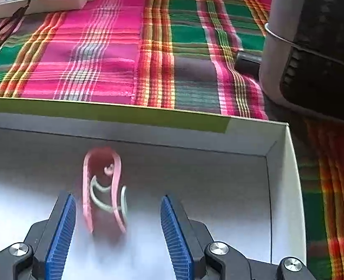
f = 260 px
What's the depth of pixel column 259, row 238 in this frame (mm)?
139 mm.
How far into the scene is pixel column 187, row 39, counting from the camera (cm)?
25.2 cm.
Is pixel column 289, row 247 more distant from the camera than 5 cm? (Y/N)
Y.
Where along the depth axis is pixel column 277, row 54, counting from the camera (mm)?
165 mm.
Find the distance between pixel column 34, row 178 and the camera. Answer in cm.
14.7 cm.
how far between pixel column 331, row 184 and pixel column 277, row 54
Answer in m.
0.102 m.
